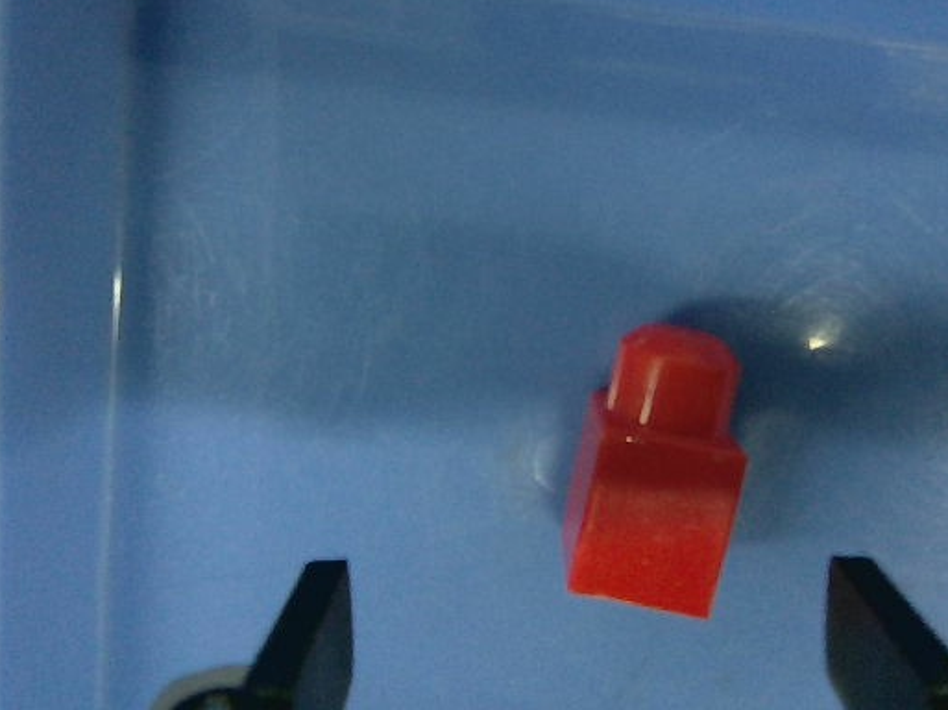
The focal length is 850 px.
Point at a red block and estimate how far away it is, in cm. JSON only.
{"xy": [655, 470], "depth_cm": 18.0}
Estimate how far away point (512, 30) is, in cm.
19.8
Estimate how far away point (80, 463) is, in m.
0.206
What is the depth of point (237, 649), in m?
0.223
